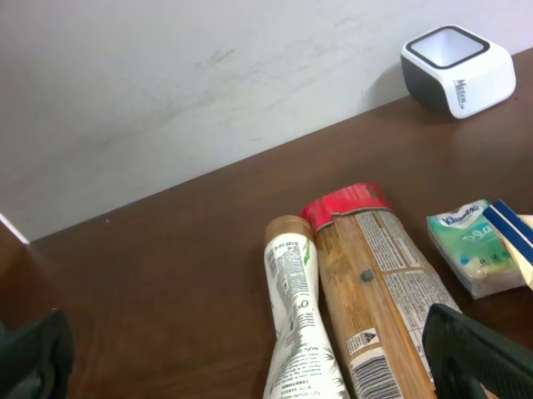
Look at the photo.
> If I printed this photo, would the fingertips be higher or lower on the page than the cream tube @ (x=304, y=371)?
The fingertips are higher in the photo.
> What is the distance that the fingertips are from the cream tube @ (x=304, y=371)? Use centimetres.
That's about 14.8 cm.
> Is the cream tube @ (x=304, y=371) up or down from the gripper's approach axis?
Move the gripper down.
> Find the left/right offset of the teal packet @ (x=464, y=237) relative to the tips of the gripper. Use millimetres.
Estimate: 164 mm right.
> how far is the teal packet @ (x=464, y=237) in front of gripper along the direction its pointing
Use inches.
The teal packet @ (x=464, y=237) is 6.4 in ahead.
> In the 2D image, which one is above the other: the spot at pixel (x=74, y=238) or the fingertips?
The spot at pixel (x=74, y=238) appears above the fingertips in the 2D image.
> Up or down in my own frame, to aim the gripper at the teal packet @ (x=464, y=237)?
The gripper should go down.
